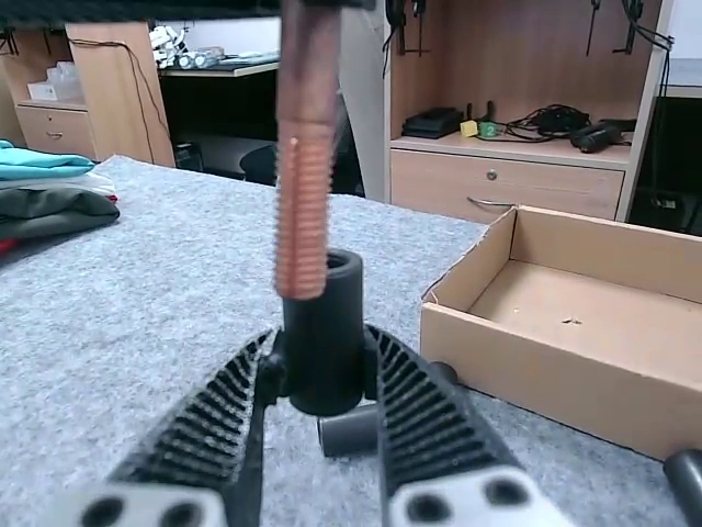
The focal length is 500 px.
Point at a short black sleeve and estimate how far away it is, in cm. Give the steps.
Position in the image: (325, 318)
Endpoints: (281, 335), (363, 331)
Span in pixels = √((363 − 281)² + (335 − 331)²) = 82 px
Actual span ≈ 2.0 cm
Depth = focal length × actual span ÷ span in pixels = 500 × 2.0 ÷ 82 = 12.2 cm
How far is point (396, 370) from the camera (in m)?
0.11
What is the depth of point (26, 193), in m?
0.43
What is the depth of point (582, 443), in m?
0.22
